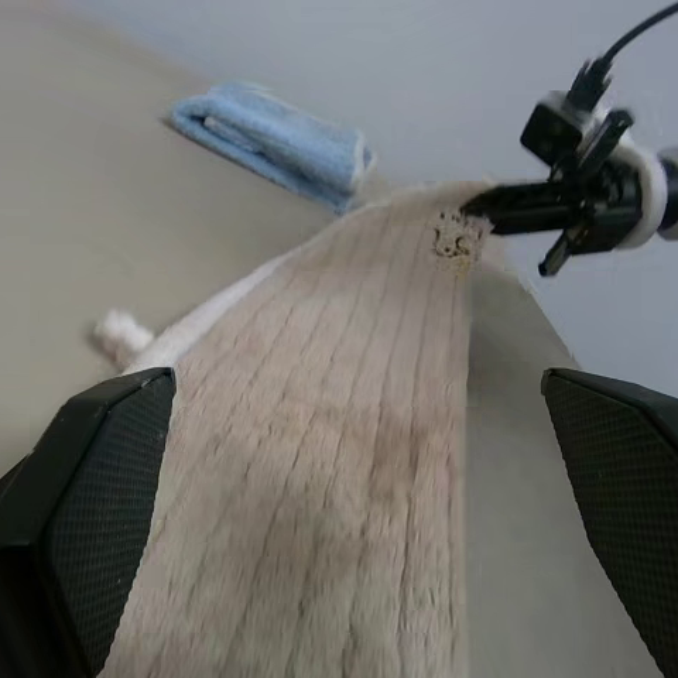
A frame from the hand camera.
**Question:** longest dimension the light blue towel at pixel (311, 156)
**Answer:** About 15.8 cm.

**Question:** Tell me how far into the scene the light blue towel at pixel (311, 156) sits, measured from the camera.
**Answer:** About 46.4 cm.

